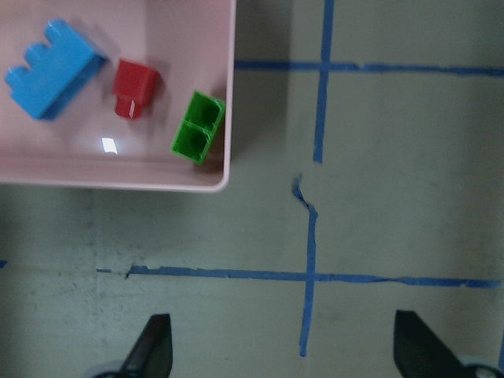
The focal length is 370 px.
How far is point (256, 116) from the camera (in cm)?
39.5
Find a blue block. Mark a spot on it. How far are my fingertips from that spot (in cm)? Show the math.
Where the fingertips would meet: at (280, 320), depth ~ 16.0 cm
Blue block: at (64, 64), depth ~ 35.6 cm
Ahead = object depth - fingertip depth = 35.6 - 16.0 = 19.6 cm
Right of the fingertips ~ -19.7 cm
Down from the fingertips ~ -17.9 cm
Straight-line distance = sqrt(ahead**2 + right**2 + down**2) = sqrt(19.6**2 + (-19.7)**2 + (-17.9)**2) = 33.1 cm
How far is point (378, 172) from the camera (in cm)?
40.1
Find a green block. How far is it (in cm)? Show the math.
Position in the image: (203, 117)
Edge pixels: (182, 120), (215, 134)
Span in the image = sqrt((215 - 182)**2 + (134 - 120)**2) = 36 px
Real span ~ 3.3 cm
Depth = focal length * real span / span in the image = 370 * 3.3 / 36 = 33.9 cm
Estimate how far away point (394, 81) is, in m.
0.39
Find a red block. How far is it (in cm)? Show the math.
Position in the image: (135, 80)
Edge pixels: (125, 117), (140, 64)
Span in the image = sqrt((140 - 125)**2 + (117 - 64)**2) = 55 px
Real span ~ 5.3 cm
Depth = focal length * real span / span in the image = 370 * 5.3 / 55 = 35.7 cm
